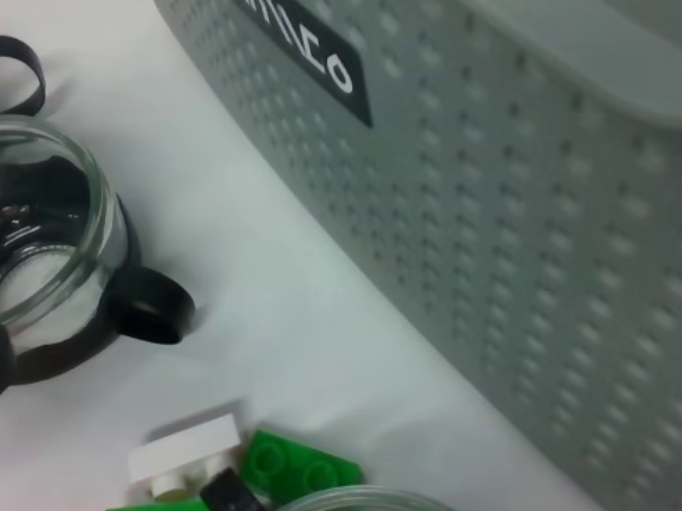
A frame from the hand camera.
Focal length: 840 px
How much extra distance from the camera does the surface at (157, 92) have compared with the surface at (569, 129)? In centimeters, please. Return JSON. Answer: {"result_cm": 19.9}
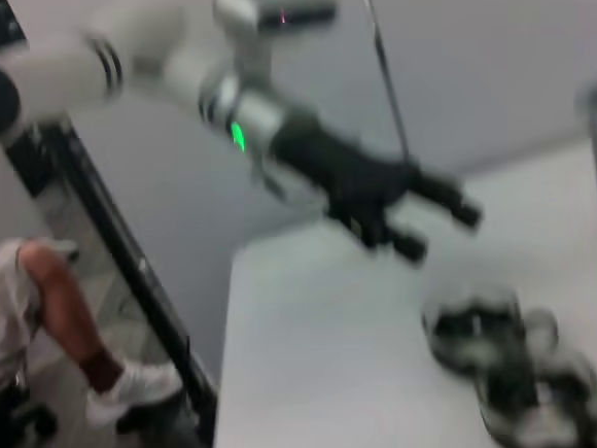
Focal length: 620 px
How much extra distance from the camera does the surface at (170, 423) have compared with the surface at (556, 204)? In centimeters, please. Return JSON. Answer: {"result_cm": 105.8}
